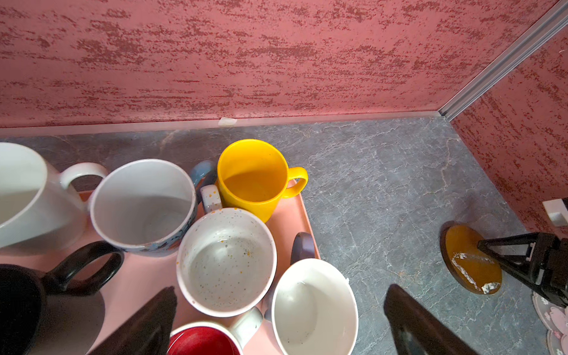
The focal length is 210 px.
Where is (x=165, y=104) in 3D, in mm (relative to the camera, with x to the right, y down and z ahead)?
(-197, -113, 349)

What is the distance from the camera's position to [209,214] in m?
0.21

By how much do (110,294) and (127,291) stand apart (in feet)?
0.05

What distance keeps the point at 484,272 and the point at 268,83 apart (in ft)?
1.55

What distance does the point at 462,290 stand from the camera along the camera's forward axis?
353mm

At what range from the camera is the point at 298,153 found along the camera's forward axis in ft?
1.30

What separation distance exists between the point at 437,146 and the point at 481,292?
295 mm

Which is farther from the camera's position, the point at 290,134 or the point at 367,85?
the point at 367,85

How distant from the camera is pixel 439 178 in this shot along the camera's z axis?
465 mm

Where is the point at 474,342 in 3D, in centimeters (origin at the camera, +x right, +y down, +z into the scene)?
(28.0, 22.8, 31.9)

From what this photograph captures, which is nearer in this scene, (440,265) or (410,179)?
(440,265)

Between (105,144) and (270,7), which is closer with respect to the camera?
(270,7)

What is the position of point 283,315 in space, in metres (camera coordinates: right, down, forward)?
(-0.001, 0.160, 0.264)

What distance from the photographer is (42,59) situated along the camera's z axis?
0.25 m

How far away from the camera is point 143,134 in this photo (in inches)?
13.11

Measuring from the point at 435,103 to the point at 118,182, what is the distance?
2.394ft

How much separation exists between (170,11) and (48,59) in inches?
6.25

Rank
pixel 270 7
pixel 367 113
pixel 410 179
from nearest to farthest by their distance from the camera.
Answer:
pixel 270 7 → pixel 410 179 → pixel 367 113

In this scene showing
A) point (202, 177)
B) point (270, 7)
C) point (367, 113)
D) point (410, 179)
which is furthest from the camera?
point (367, 113)

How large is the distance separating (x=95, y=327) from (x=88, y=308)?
0.03 metres

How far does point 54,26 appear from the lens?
22.7 centimetres

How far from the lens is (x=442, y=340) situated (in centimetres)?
6.5

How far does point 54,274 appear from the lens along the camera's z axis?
0.17m
